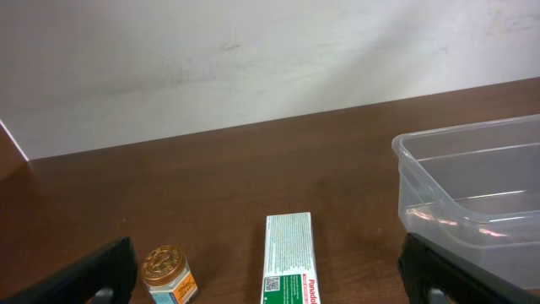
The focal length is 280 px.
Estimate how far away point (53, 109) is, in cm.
59.1
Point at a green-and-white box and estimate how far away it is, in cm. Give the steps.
Pixel: (289, 274)
Edges: (264, 258), (314, 258)
Span in pixels = 314 - 264 = 50 px
Physical span: about 4.8 cm
Depth = focal length * physical span / span in pixels = 280 * 4.8 / 50 = 26.9 cm
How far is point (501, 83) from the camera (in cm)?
62.6
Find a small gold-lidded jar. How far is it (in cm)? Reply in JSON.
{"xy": [167, 277], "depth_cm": 23.8}
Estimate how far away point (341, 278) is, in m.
0.268
